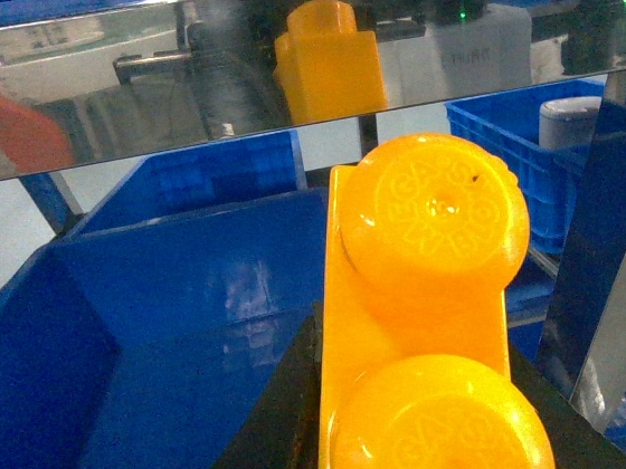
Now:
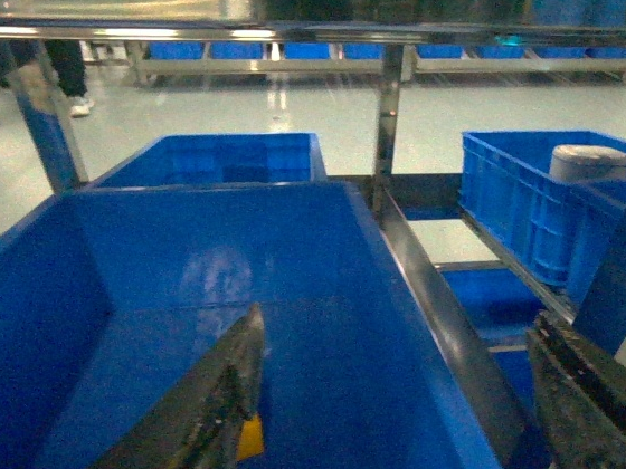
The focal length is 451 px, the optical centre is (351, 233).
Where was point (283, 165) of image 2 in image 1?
[270, 166]
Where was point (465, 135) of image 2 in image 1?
[448, 106]
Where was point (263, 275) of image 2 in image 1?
[258, 290]
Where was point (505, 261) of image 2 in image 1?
hidden
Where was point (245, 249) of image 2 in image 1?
[235, 268]
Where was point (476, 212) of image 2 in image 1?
hidden
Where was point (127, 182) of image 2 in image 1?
[115, 214]
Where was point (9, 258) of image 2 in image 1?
[0, 325]
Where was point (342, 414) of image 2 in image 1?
hidden
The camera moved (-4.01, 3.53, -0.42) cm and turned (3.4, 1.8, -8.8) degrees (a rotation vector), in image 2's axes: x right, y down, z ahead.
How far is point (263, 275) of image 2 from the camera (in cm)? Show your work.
Match in image 1: (258, 290)
Lens distortion: small
With the camera's turn undone = (258, 290) rotated by (-3.4, -1.8, 8.8) degrees = (232, 302)
Shift in x = 232 − 263 = -31 px
Pixels from centre = 232 − 351 = -119 px
Depth = (focal length × move right − pixels from centre × move ahead) ÷ shift = (451 × (-4.01) − (-119) × (-0.42)) ÷ (-31) = (-1808.51 − 49.98) ÷ (-31) = -1858.49 ÷ (-31) = 60.0 cm
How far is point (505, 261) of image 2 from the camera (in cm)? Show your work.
Match in image 1: hidden, so can't triangulate
Estimated depth ≈ 85.9 cm
